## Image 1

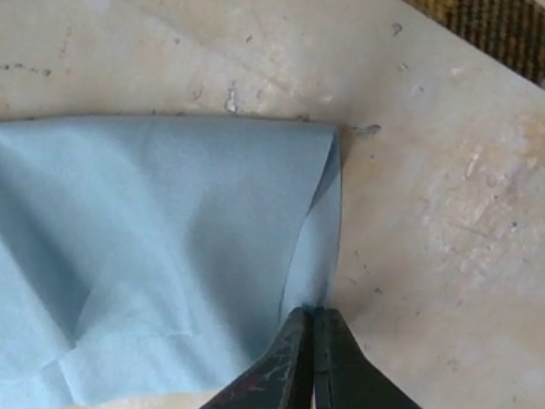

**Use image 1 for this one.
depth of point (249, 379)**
9.6 centimeters.

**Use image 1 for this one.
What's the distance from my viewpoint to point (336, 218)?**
14.1 centimeters.

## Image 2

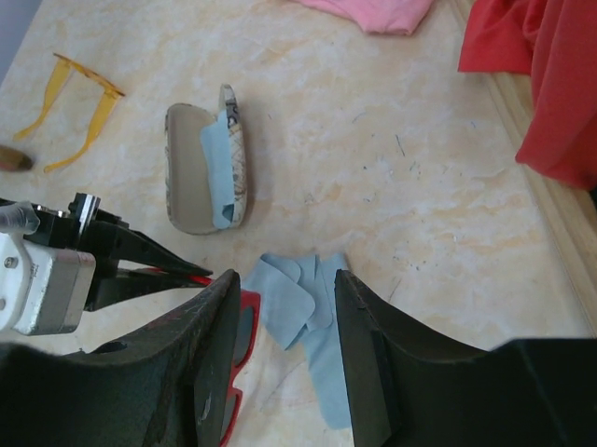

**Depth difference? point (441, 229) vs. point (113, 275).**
6.4 centimeters.

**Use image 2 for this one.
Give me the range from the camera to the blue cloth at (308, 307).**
31.7 centimeters.

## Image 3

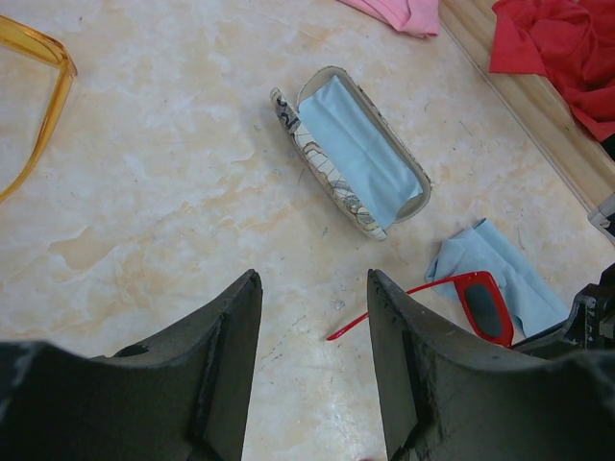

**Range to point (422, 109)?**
42.9 centimeters.

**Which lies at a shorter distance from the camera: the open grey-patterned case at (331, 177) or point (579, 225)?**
The open grey-patterned case at (331, 177).

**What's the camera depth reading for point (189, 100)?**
33.5 centimeters.

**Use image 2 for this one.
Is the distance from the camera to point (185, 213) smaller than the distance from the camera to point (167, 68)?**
Yes.

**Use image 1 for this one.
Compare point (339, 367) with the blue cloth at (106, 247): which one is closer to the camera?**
Point (339, 367).

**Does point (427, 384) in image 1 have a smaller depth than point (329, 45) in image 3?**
Yes.

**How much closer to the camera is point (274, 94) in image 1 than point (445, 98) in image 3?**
31.2 centimeters.

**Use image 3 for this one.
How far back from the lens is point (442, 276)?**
34.5 centimeters.

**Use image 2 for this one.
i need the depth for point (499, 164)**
31.0 centimeters.

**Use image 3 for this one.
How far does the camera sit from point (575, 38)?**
44.7 centimeters.

